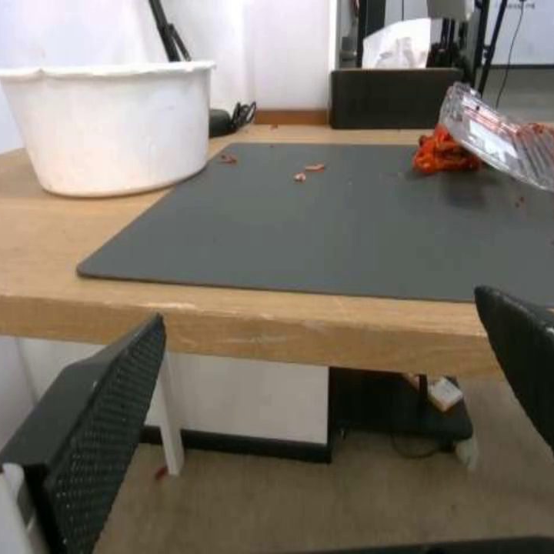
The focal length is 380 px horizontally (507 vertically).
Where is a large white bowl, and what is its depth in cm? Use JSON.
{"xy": [107, 123], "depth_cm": 35.9}
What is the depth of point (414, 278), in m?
0.244
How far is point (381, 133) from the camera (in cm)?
66.5
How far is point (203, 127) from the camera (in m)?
0.441
